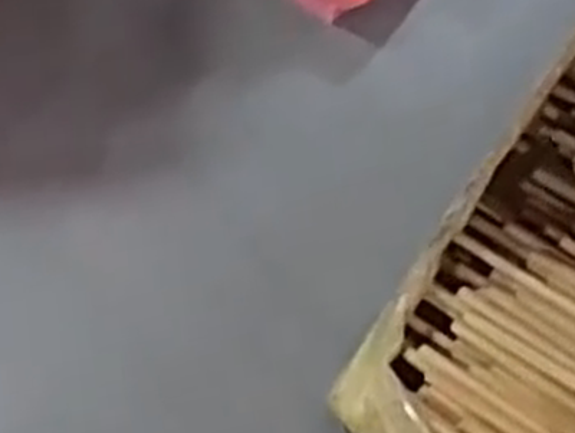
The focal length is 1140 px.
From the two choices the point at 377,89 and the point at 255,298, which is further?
the point at 377,89

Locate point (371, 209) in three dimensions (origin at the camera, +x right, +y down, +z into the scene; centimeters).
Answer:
(3.9, -0.4, 53.8)

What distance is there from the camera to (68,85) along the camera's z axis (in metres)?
0.572

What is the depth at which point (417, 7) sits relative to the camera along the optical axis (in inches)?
25.03

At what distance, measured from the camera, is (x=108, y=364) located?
504 millimetres

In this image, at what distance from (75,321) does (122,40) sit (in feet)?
0.519

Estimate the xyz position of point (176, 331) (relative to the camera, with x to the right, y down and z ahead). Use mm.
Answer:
(-50, 51, 510)

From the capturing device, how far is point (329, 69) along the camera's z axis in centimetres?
60.6

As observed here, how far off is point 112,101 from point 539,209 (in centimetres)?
21.4

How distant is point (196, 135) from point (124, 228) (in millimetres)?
64

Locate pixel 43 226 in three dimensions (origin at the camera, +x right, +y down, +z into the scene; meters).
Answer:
(-0.115, 0.005, 0.535)

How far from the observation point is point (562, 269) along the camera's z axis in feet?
1.595

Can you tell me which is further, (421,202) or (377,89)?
(377,89)

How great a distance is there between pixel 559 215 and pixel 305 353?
0.129 m

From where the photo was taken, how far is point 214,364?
50.4cm

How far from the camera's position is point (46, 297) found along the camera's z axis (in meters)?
0.518

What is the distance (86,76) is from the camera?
22.64 inches

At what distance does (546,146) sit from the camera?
21.61 inches

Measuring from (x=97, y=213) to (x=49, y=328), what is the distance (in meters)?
0.060

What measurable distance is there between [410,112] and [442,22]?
0.075 m
